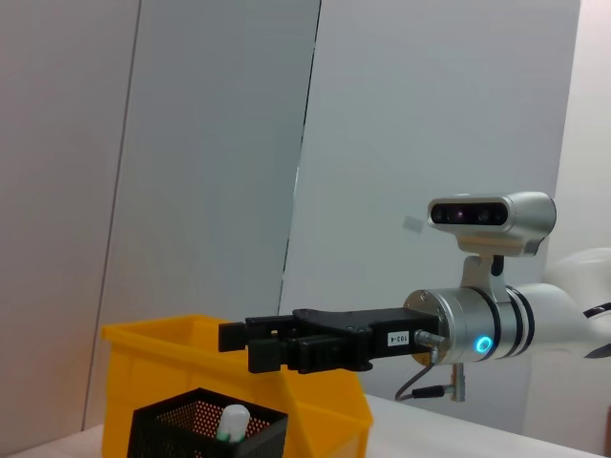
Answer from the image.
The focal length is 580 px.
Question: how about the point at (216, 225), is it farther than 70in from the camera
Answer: no

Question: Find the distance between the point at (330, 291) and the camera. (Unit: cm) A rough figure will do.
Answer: Estimated at 95cm.

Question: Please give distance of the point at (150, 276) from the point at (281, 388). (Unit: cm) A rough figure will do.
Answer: Somewhere around 27cm.

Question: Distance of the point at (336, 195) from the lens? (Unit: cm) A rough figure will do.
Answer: About 95cm from the camera.

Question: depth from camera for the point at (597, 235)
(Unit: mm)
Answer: Depth: 2397mm.

